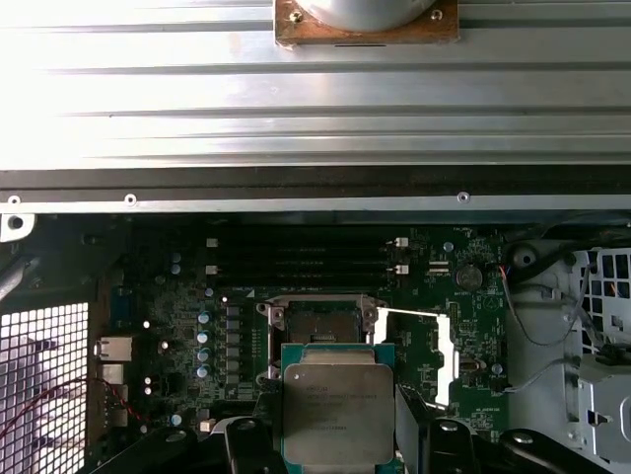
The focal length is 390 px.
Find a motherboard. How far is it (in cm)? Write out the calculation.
Location: (211, 296)
Edges: (110, 327), (504, 333)
Size in pixels = √((504 - 110)² + (333 - 327)²) = 394 px
Actual size ≈ 30.4 cm
Depth = focal length × actual size / size in pixels = 390 × 30.4 / 394 = 30.1 cm
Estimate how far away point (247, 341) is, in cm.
30.3
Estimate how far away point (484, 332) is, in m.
0.30
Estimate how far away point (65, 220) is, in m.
0.20
